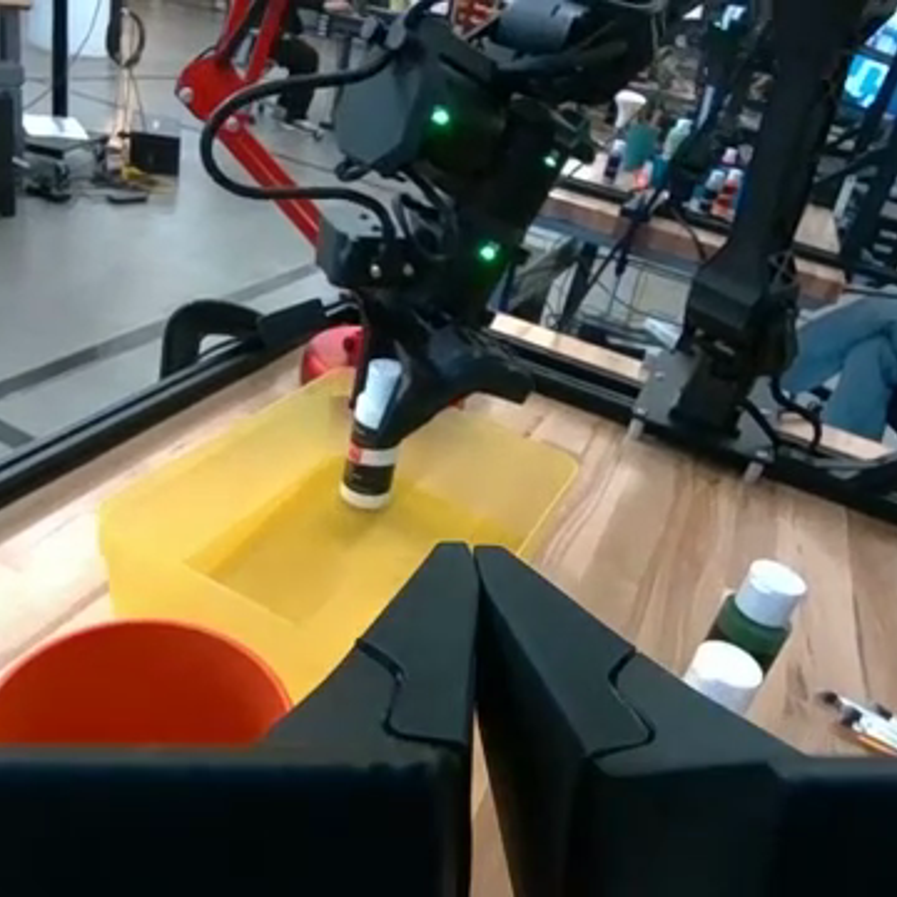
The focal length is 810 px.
Question: Suppose each object is pasted where the other one was. Is the red cup now to the right or left of the white-capped bottle at pixel (377, 449)?
Answer: right

Question: Which of the red cup or the white-capped bottle at pixel (377, 449) would come nearer the other if slid leftward in the camera's view?
Answer: the white-capped bottle

Question: Would pulling the yellow tray at pixel (245, 529) to the left bring it closer to the centre of the photo?
Answer: no

Question: Which statement about distance from the camera is false: the red cup is nearer or the white-capped bottle at pixel (377, 449) is nearer?
Answer: the white-capped bottle is nearer

